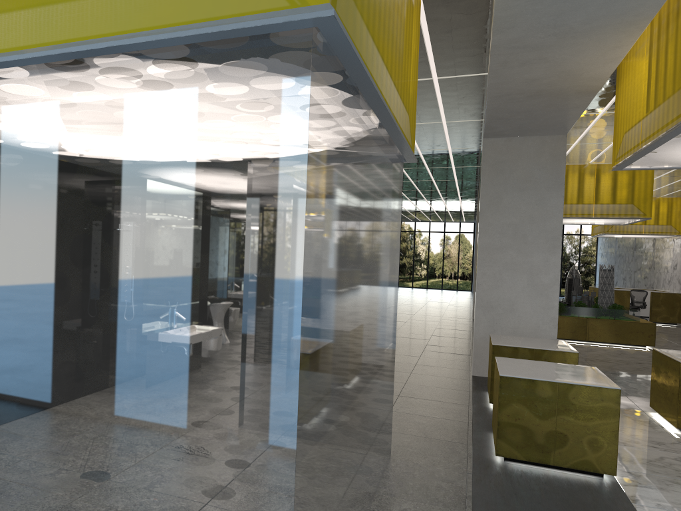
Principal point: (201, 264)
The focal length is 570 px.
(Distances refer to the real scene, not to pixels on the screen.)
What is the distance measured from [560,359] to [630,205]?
11.9 meters

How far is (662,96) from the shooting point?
672 centimetres

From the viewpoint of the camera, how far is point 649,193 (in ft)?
58.5

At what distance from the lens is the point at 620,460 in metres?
7.63

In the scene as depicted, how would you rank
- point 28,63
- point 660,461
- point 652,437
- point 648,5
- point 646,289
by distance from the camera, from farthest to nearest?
point 646,289, point 652,437, point 660,461, point 648,5, point 28,63

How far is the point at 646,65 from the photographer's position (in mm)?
7428

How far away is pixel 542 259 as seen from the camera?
1230 cm

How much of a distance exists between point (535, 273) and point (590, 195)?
853 cm

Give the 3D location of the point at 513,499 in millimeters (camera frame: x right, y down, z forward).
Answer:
(3406, 2581, 6230)

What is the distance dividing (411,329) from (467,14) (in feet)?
49.7

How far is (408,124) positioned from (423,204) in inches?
1176

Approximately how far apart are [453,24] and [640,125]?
9.19 feet

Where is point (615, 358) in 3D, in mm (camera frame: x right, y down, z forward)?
(11691, 2667, 16084)

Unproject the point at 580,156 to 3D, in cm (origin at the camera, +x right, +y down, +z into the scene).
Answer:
(1153, -327, 1728)

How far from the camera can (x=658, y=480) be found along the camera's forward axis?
22.8 feet

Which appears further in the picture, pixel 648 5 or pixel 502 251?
pixel 502 251

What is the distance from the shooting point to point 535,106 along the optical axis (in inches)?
395

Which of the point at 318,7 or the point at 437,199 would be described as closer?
the point at 318,7

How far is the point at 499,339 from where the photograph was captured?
34.6 feet

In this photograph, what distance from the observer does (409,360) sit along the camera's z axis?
14.5 meters

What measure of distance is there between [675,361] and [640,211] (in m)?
11.3

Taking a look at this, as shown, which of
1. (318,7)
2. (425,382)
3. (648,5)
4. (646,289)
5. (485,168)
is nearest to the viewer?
(318,7)

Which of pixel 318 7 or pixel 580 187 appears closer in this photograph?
pixel 318 7
